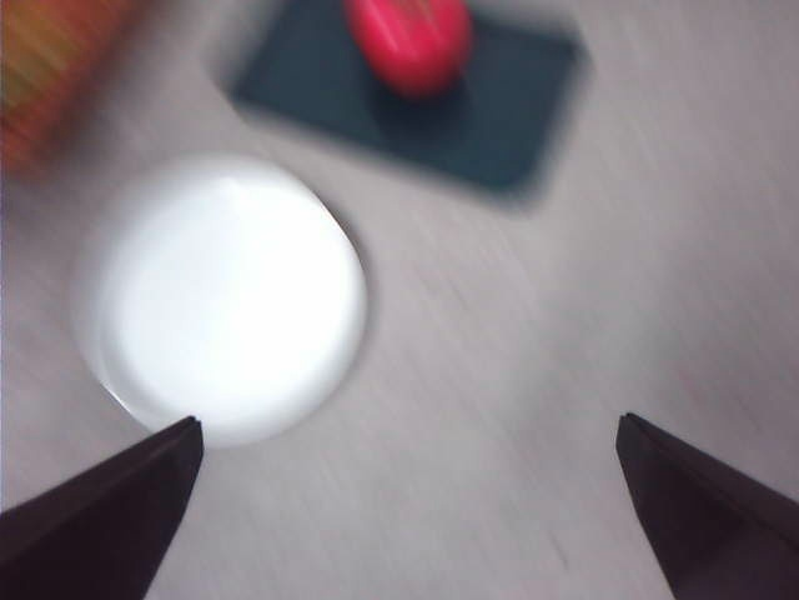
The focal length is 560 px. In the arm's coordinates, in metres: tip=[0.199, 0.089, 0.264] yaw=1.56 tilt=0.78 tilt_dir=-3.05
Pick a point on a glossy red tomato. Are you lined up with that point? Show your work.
Glossy red tomato: at (415, 43)
Where the gripper would land if it went straight down: (445, 503)
Offset right in the image ≈ -0.015 m
Offset up in the image ≈ 0.301 m
Image right, in the arm's axes = (cos(yaw), sin(yaw)) = (cos(1.56), sin(1.56)) = (0.011, 1.000)
Image up, in the arm's axes = (-sin(yaw), cos(yaw)) = (-1.000, 0.011)
Move = offset right × image right + offset up × image up = -0.015 × (0.011, 1.000) + 0.301 × (-1.000, 0.011) = (-0.301, -0.012) m
New position = tip + move = (0.199, 0.089) + (-0.301, -0.012) = (-0.102, 0.077) m
Length of the move = √((-0.301)² + (-0.012)²) = 0.301 m
Lined up (within 0.02 m)? 0.301 ≥ 0.02, so no
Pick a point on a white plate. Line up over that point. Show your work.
White plate: at (220, 303)
Where the gripper would land if it went straight down: (445, 503)
Offset right in the image ≈ -0.156 m
Offset up in the image ≈ 0.131 m
Image right, in the arm's axes = (cos(yaw), sin(yaw)) = (cos(1.56), sin(1.56)) = (0.011, 1.000)
Image up, in the arm's axes = (-sin(yaw), cos(yaw)) = (-1.000, 0.011)
Move = offset right × image right + offset up × image up = -0.156 × (0.011, 1.000) + 0.131 × (-1.000, 0.011) = (-0.133, -0.155) m
New position = tip + move = (0.199, 0.089) + (-0.133, -0.155) = (0.066, -0.066) m
Length of the move = √((-0.133)² + (-0.155)²) = 0.204 m
Lined up before the move (within 0.02 m)? 0.204 ≥ 0.02, so no
